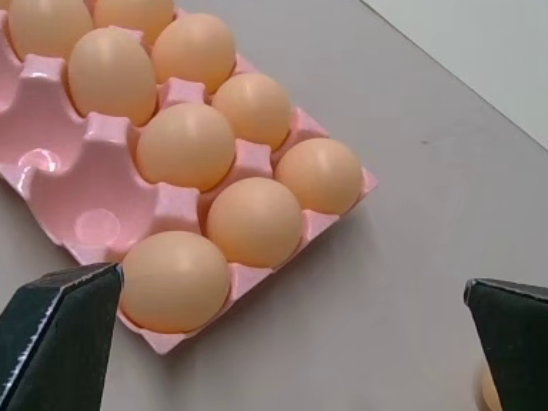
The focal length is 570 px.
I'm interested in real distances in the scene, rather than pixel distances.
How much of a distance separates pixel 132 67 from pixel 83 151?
0.151 feet

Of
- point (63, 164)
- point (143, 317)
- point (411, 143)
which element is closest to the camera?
point (143, 317)

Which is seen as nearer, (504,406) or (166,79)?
(504,406)

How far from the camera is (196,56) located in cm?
27.8

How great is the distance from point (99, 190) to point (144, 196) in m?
0.02

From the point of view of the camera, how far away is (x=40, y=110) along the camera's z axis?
0.831 ft

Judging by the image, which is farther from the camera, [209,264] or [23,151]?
[23,151]

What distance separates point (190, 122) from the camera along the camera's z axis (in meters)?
0.24

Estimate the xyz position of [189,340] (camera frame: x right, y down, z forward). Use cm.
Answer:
(-3.5, 5.5, 22.6)

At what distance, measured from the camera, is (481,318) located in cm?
10.0

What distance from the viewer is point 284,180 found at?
25.5cm

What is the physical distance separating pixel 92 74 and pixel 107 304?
0.596 feet

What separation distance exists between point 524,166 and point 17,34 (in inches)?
11.54

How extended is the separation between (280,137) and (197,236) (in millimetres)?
79

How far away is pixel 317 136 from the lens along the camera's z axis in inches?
11.24

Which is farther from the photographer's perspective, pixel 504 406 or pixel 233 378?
pixel 233 378

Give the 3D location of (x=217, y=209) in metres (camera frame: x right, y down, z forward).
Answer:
(-0.023, 0.002, 0.230)

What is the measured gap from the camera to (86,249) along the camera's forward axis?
0.21 m

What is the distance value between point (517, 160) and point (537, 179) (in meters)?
0.02

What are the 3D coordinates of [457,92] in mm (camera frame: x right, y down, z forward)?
(122, -75, 386)

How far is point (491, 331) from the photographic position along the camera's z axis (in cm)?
9.6

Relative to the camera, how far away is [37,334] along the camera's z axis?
64 mm

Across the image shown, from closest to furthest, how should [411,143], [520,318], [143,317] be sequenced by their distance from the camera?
1. [520,318]
2. [143,317]
3. [411,143]
